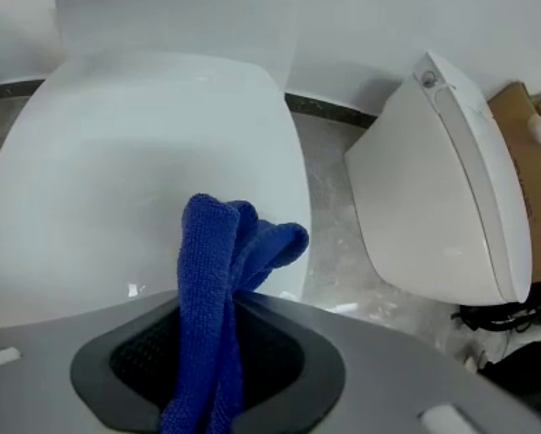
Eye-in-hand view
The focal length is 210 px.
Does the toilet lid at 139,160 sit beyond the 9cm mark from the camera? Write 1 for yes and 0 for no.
1
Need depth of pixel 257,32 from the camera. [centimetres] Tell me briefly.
The camera sees pixel 257,32 at a depth of 24.1cm.
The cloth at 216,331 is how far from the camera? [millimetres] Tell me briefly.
In this image, the depth of the cloth at 216,331 is roughly 82mm.
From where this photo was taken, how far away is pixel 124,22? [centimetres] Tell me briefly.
Pixel 124,22 sits 17.3cm from the camera.
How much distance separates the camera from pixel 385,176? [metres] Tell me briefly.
In this image, the depth of pixel 385,176 is roughly 0.672m.
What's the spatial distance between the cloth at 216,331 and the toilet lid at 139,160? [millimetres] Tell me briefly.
The toilet lid at 139,160 lies at a distance from the cloth at 216,331 of about 171mm.
